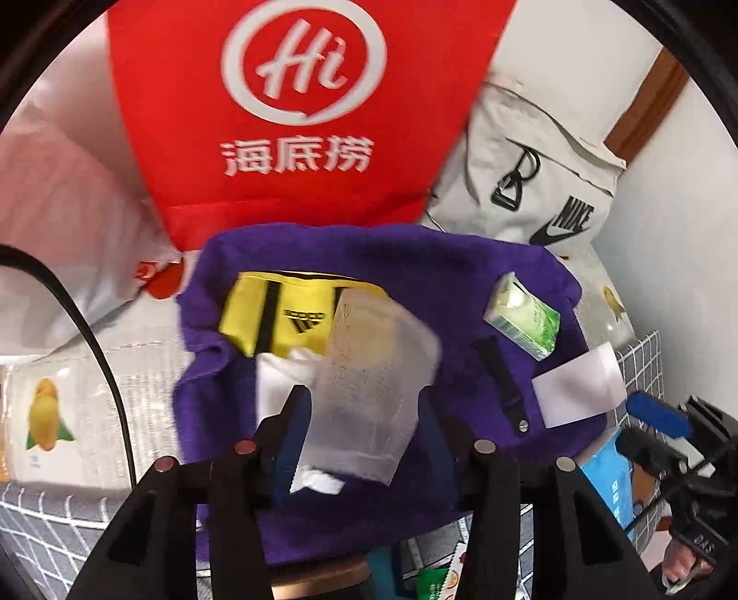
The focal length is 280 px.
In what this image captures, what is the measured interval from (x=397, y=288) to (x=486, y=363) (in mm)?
99

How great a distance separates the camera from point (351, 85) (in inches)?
4.57

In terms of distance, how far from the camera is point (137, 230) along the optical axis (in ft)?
0.547

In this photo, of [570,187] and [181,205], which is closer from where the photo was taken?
[181,205]

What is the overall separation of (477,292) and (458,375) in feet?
0.274

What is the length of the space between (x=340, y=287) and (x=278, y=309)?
44 mm

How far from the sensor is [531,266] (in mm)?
257

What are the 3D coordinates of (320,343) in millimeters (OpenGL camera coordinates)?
(-27, -14, -172)

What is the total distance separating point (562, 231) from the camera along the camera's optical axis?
10.16 inches

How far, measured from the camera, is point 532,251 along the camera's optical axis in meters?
0.257

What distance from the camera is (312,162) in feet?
0.532

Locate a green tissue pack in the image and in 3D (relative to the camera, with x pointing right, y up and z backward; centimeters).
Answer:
[524,319], at (13.8, 0.1, -21.8)

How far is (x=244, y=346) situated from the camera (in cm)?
15.2

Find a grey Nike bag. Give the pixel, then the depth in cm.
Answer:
[531, 185], 21.1 cm

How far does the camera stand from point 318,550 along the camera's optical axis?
10.5 centimetres

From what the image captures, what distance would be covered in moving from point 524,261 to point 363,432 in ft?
0.755

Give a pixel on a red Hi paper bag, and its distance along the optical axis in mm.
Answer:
[295, 116], 128 mm

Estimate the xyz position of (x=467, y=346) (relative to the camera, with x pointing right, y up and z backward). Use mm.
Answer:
(86, -21, -223)

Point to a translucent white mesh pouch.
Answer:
[369,388]

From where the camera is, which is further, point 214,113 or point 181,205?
point 181,205

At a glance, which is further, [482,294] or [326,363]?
[482,294]

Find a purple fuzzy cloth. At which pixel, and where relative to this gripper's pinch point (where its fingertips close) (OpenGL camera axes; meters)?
[415, 273], offset (0.044, 0.076, -0.107)
